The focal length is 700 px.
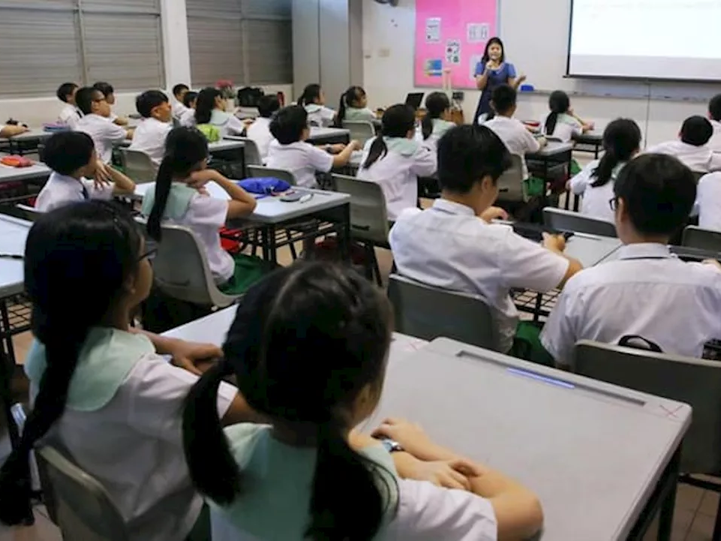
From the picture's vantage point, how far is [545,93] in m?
7.97

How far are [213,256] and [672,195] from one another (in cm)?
174

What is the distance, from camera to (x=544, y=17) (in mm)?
7790

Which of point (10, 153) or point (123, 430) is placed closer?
point (123, 430)

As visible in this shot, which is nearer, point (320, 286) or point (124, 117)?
point (320, 286)

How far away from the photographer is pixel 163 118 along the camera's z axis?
5.41 metres

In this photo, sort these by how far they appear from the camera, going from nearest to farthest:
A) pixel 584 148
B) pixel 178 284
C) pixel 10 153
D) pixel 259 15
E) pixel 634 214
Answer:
pixel 634 214 < pixel 178 284 < pixel 10 153 < pixel 584 148 < pixel 259 15

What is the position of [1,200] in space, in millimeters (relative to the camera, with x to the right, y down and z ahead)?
(-2048, -399, 4143)

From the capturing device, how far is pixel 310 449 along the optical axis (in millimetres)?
837

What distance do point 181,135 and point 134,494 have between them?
66.4 inches

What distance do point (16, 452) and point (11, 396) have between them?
3.95 ft

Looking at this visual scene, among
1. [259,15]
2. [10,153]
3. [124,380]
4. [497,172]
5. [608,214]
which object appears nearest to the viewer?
[124,380]

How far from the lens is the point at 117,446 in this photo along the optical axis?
1.20 meters

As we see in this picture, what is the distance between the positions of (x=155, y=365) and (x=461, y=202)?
1.16m

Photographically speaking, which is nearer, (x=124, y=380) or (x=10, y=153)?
(x=124, y=380)

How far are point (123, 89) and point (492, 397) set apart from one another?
25.2 ft

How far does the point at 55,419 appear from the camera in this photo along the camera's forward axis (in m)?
1.16

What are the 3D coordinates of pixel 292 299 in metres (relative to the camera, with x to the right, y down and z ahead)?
(-0.08, 0.03, 0.80)

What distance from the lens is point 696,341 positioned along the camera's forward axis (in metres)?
1.63

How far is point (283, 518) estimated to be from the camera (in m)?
0.84

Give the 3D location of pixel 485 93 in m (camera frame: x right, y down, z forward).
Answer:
(1.26, -1.78, 7.04)

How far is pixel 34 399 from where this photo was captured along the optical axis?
45.3 inches

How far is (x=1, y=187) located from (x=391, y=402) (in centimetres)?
365
